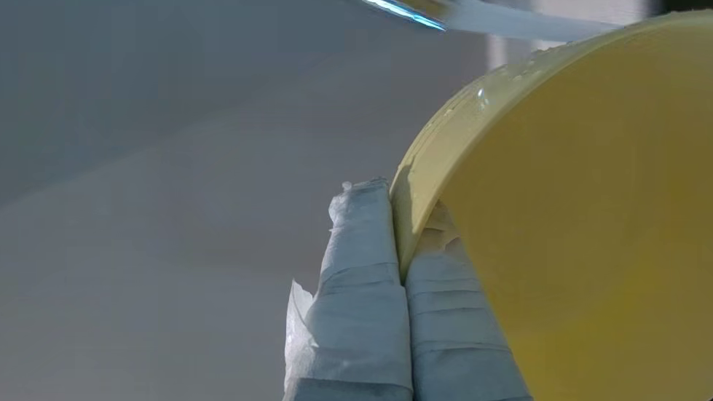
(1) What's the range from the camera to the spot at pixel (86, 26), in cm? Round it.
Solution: ~48 centimetres
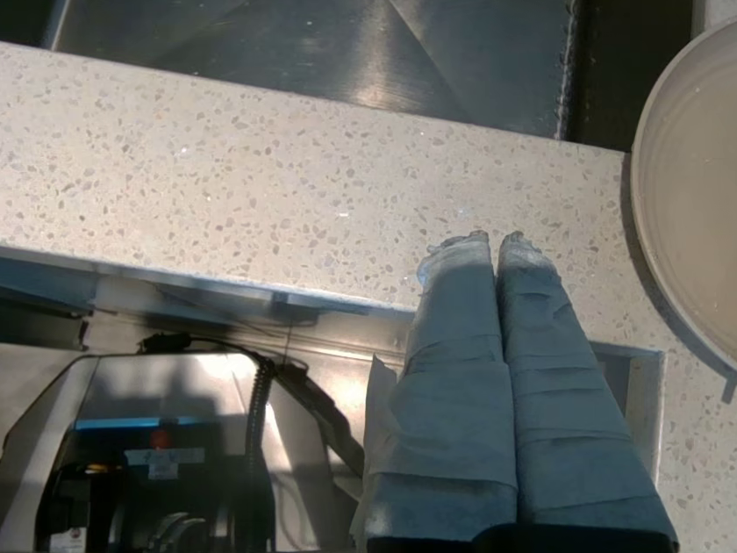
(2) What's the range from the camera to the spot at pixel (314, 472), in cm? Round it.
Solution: ~86 centimetres
